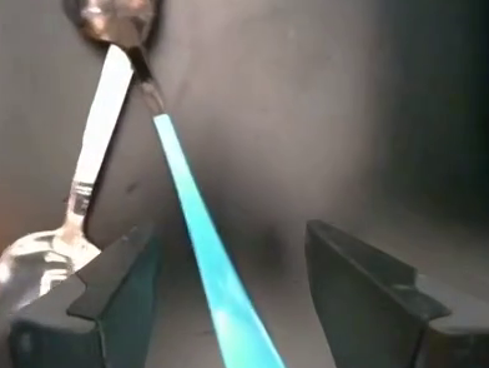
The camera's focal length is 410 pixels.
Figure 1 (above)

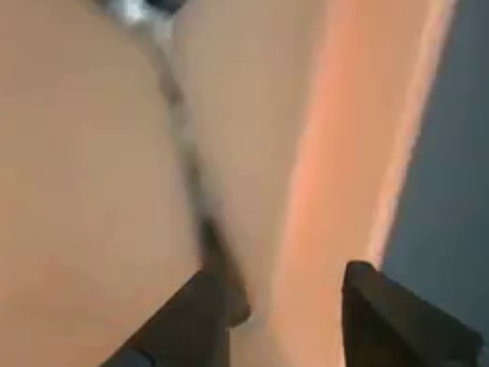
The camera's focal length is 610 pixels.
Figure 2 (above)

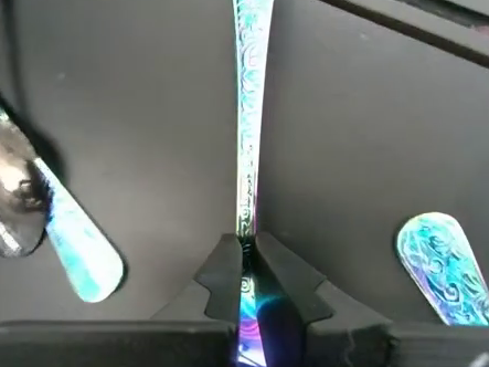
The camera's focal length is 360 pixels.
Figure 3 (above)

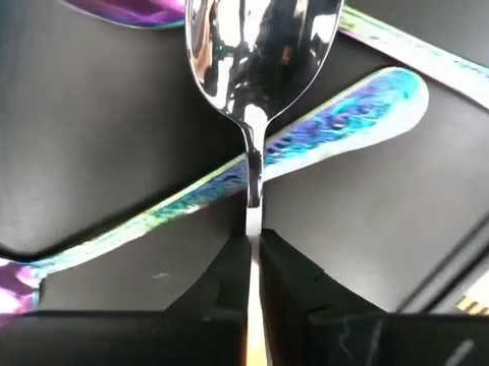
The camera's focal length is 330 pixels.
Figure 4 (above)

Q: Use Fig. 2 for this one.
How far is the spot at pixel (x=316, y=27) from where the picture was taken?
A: Its depth is about 199 mm.
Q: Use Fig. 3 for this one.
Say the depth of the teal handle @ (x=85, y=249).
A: About 138 mm.
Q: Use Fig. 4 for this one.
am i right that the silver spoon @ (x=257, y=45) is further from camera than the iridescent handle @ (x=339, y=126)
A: No
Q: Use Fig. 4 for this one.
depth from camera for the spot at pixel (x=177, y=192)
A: Approximately 118 mm.
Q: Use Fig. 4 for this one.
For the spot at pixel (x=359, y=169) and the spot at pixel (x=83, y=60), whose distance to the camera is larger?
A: Looks like the spot at pixel (x=359, y=169).
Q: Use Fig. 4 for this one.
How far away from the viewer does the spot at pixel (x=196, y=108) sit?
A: Around 106 mm.
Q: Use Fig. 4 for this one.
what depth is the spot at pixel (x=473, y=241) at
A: 146 mm, roughly.
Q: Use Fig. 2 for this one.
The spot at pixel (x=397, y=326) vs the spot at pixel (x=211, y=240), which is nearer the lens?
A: The spot at pixel (x=397, y=326) is closer to the camera.
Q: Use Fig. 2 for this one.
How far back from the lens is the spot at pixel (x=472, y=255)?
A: The camera is 244 mm from the spot at pixel (x=472, y=255).
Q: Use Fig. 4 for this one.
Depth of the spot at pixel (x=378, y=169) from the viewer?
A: 126 mm from the camera.
